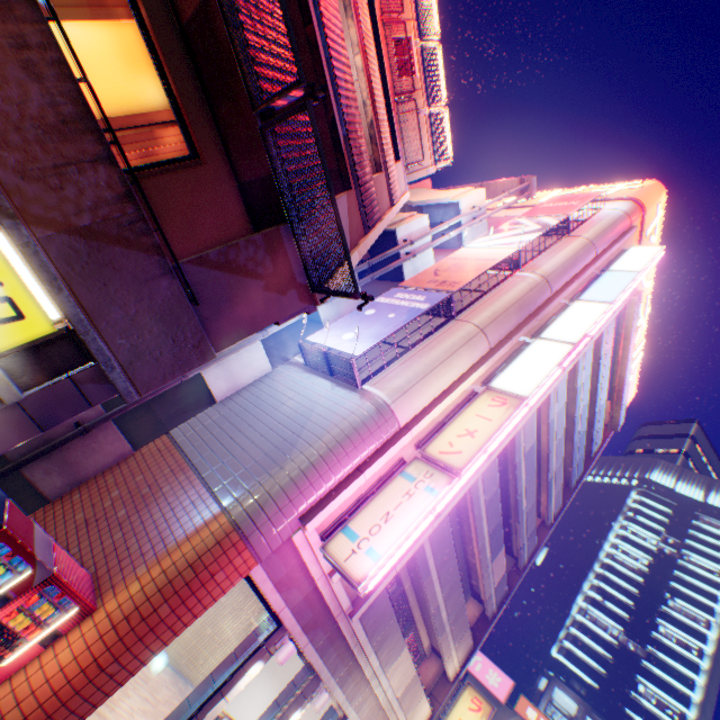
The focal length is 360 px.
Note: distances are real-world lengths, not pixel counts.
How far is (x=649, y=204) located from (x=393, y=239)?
15473 mm

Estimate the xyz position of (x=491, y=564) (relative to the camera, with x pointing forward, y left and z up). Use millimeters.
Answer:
(16016, -5831, -9084)

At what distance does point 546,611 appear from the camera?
1944 inches

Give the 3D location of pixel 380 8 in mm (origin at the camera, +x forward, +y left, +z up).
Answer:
(12469, -721, 12177)

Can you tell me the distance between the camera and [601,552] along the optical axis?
53938 mm

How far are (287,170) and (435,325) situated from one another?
8.42 metres

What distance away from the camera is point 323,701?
964cm

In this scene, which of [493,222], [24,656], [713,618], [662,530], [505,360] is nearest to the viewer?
[24,656]

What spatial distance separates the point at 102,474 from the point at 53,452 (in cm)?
126

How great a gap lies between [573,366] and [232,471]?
17340 millimetres

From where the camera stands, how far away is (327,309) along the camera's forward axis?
528 inches

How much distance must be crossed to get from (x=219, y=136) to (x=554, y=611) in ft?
211

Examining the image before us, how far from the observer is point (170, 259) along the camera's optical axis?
561 centimetres

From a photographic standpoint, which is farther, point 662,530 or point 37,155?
point 662,530

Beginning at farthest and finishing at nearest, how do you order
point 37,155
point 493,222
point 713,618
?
point 713,618 > point 493,222 > point 37,155

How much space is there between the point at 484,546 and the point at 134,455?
13.5 meters

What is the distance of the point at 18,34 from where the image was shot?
127 inches

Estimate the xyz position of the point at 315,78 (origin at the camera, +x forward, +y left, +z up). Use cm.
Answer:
(776, 96, 608)

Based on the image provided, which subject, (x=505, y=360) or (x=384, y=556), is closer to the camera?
(x=384, y=556)

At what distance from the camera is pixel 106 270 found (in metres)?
4.04

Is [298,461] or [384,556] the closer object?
[384,556]

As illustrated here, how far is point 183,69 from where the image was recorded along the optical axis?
518cm

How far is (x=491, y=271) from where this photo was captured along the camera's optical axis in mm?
15438
